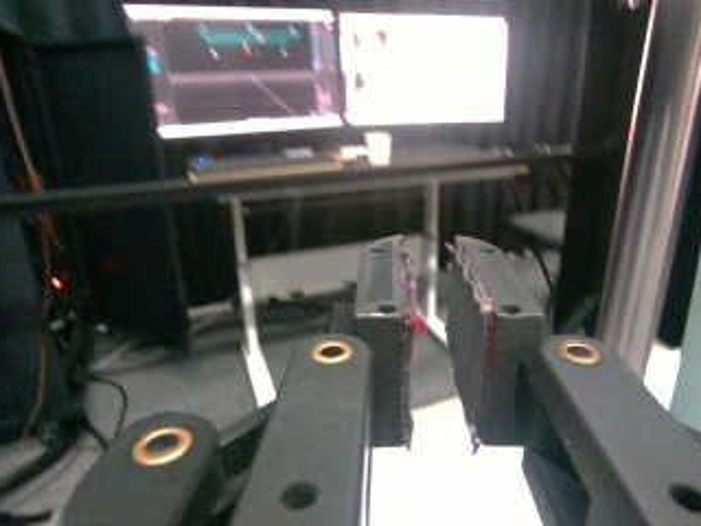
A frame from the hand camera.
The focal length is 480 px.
Between point (445, 209) and point (204, 23), the one lying at greater depth is point (445, 209).
From the viewpoint of this photo, point (426, 246) is 1.89m away.
The camera is separated from point (266, 207) by 1.84m.
Of the two, point (154, 73) and point (125, 264), the one nearest the camera is point (154, 73).
Seen from the camera, point (373, 49) lies at a depth of 1.56m.
